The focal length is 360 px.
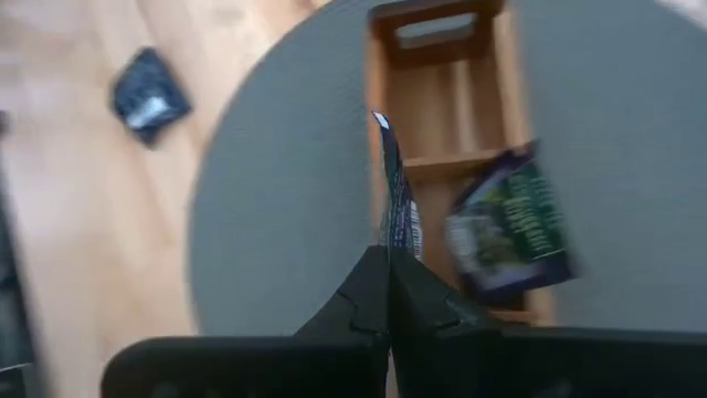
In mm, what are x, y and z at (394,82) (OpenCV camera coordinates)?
(29, -77, 232)

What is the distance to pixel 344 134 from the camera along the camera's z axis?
250 millimetres

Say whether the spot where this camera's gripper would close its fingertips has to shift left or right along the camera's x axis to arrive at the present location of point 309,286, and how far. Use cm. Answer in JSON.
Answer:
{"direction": "left", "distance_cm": 3.7}

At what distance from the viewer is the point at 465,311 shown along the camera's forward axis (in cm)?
6.6

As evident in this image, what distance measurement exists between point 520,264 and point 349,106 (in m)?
0.15

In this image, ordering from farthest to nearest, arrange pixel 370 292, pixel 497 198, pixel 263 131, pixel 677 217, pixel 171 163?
pixel 171 163
pixel 263 131
pixel 677 217
pixel 497 198
pixel 370 292

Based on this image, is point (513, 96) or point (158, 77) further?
point (158, 77)

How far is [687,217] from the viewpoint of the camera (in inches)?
7.41

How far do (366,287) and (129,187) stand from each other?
0.29 m

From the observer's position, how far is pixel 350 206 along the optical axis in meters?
0.24

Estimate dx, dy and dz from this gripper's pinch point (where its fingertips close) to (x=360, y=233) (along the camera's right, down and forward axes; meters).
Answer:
(-0.004, 0.002, 0.126)

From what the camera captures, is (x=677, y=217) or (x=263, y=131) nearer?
(x=677, y=217)

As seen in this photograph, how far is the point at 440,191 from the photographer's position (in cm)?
20.9

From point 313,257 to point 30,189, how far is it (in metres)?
0.29

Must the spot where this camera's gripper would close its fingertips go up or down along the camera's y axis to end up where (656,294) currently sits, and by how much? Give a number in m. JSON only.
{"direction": "down", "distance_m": 0.030}

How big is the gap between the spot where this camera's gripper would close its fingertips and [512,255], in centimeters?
7.8

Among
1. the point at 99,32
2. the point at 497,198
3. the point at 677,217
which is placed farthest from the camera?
the point at 99,32

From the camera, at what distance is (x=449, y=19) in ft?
0.66

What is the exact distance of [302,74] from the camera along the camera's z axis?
10.49 inches

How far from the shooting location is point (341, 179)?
9.65 inches

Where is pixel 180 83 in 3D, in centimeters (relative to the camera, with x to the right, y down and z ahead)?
(-14.3, -10.0, 30.0)

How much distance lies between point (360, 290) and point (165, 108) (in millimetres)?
275

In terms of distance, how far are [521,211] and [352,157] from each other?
12.0cm

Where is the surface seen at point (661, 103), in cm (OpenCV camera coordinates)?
(17.6, -5.6, 20.1)

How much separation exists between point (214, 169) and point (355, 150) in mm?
111

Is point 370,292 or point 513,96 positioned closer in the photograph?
point 370,292

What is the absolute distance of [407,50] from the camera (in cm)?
21.0
